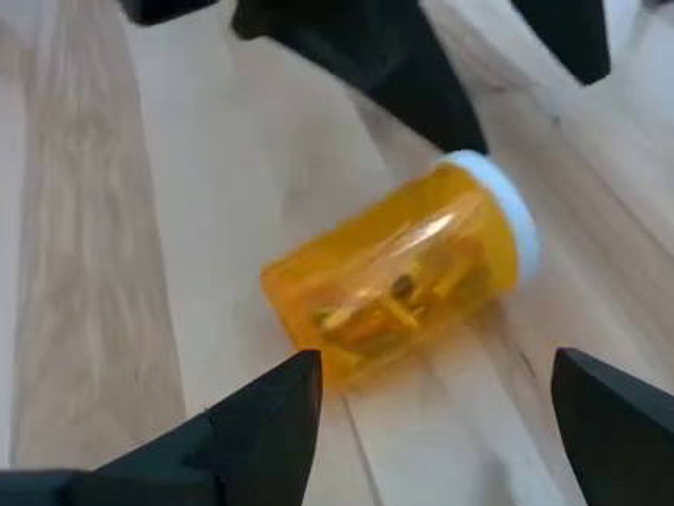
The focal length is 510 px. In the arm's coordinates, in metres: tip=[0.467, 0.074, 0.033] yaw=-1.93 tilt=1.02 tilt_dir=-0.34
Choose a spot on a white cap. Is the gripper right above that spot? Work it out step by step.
White cap: pixel (471, 162)
Going straight down, the gripper lands at: (437, 438)
Gap right in the image ≈ 0.012 m
Gap up in the image ≈ 0.061 m
Image right, in the arm's axes = (cos(yaw), sin(yaw)) = (cos(-1.93), sin(-1.93)) = (-0.352, -0.936)
Image up, in the arm's axes = (-sin(yaw), cos(yaw)) = (0.936, -0.352)
Move = gap right · image right + gap up · image up = 0.012 · (-0.352, -0.936) + 0.061 · (0.936, -0.352) = (0.053, -0.033) m
Goal = tip + move = (0.467, 0.074) + (0.053, -0.033) = (0.520, 0.041) m
Length of the move = √(0.053² + (-0.033)²) = 0.062 m
Lined up (within 0.02 m)? 0.062 ≥ 0.02, so no
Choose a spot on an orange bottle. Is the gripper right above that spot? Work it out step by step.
Orange bottle: pixel (397, 273)
Going straight down, the gripper lands at: (437, 438)
Gap right in the image ≈ -0.009 m
Gap up in the image ≈ 0.030 m
Image right, in the arm's axes = (cos(yaw), sin(yaw)) = (cos(-1.93), sin(-1.93)) = (-0.352, -0.936)
Image up, in the arm's axes = (-sin(yaw), cos(yaw)) = (0.936, -0.352)
Move = gap right · image right + gap up · image up = -0.009 · (-0.352, -0.936) + 0.030 · (0.936, -0.352) = (0.031, -0.002) m
Goal = tip + move = (0.467, 0.074) + (0.031, -0.002) = (0.498, 0.072) m
Length of the move = √(0.031² + (-0.002)²) = 0.031 m
Lined up (within 0.02 m)? 0.031 ≥ 0.02, so no
